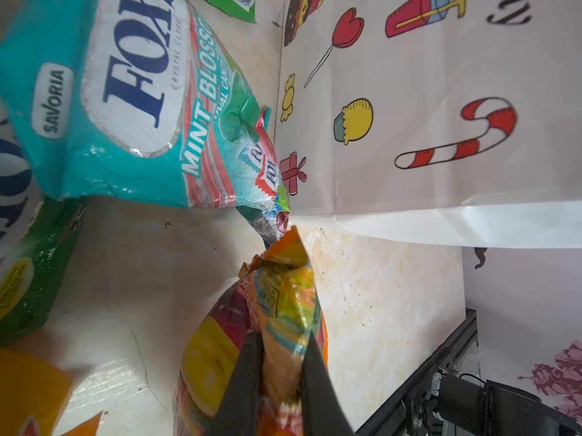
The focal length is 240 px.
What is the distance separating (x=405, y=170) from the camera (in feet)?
0.430

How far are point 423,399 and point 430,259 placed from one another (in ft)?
0.691

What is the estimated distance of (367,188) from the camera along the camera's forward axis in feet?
0.482

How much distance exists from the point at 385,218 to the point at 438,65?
3.00 inches

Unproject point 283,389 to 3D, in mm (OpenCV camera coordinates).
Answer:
(-2, 46, 72)

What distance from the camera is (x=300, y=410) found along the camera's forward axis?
72mm

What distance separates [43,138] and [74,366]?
4.71 inches

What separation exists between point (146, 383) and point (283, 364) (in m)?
0.128

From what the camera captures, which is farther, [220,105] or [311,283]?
[220,105]

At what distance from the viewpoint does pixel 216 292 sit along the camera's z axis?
0.181 meters

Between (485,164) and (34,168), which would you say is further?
(485,164)

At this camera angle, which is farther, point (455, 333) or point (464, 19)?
point (455, 333)

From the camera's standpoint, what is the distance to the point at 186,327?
0.165m

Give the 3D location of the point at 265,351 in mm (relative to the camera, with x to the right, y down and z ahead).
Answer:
(-8, 39, 78)

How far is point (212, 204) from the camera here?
0.363 ft

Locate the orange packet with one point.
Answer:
(285,302)

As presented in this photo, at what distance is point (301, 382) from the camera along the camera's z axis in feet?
0.236

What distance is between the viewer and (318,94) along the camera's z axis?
181mm
